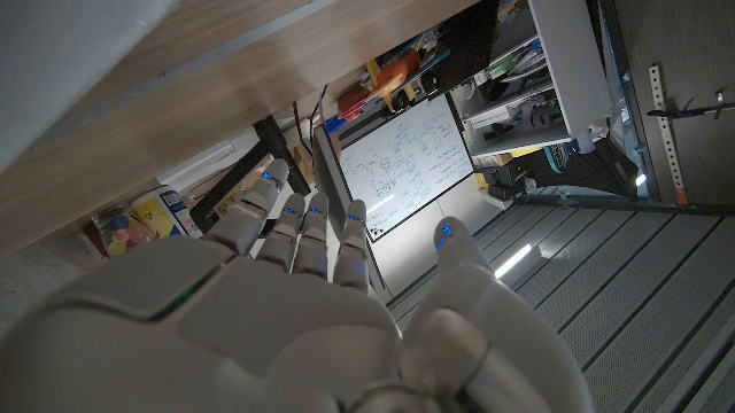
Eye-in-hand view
Tell me the distance between the camera and the point at x=629, y=211.
(A) 10.0ft
(B) 6.1ft
(C) 2.3ft
(D) 3.7ft
-> B
is the point at x=171, y=57 nearer to camera compared to the point at x=555, y=384
(A) Yes
(B) No
-> B
Is the point at x=642, y=334 nearer the camera than the point at x=635, y=52, or is it the reverse?
(A) the point at x=635, y=52
(B) the point at x=642, y=334
-> B
So how far away from us is the point at x=606, y=296 in this picture?
(A) 4.9ft
(B) 13.7ft
(C) 8.2ft
-> A
Find the depth of the point at x=569, y=332.
(A) 4.7ft
(B) 7.6ft
(C) 12.3ft
-> A
